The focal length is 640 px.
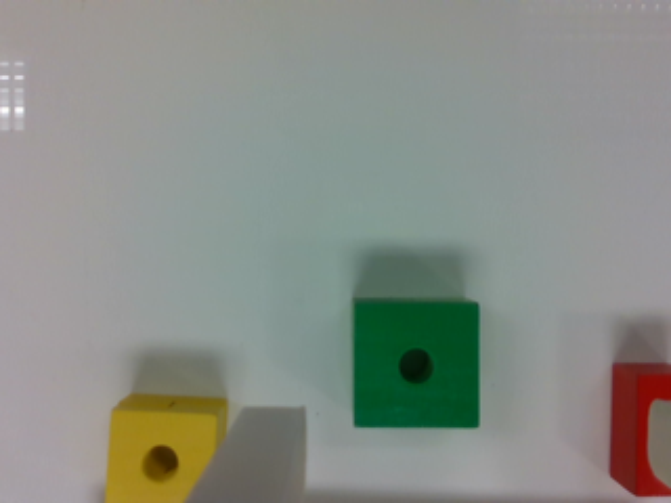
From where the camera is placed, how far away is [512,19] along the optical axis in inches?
12.93

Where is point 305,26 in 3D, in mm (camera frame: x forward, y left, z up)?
(327, 16, 113)

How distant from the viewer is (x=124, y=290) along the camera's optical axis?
329 mm

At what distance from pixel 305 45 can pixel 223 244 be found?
10.9 centimetres

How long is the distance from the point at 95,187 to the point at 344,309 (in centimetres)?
14.1

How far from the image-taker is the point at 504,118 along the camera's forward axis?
329 mm

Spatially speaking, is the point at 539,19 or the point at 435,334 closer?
the point at 435,334

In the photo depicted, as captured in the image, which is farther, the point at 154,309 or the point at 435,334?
the point at 154,309

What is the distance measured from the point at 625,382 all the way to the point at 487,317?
0.238 feet

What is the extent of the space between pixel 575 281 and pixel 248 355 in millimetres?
172

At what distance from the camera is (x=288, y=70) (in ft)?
1.07

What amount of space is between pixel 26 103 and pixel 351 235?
0.579 ft

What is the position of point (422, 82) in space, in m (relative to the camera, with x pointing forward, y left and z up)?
(0.328, -0.044, 0.085)

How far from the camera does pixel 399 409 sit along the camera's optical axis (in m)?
0.30

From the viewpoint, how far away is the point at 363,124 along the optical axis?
32.8cm

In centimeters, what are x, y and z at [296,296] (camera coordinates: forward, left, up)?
(33.0, 2.1, -2.4)

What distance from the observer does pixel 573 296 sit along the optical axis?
33.2cm

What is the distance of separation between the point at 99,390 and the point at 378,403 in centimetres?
14.3

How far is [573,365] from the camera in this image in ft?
1.09

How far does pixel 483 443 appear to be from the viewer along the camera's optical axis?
13.09 inches

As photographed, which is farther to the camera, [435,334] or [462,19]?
[462,19]
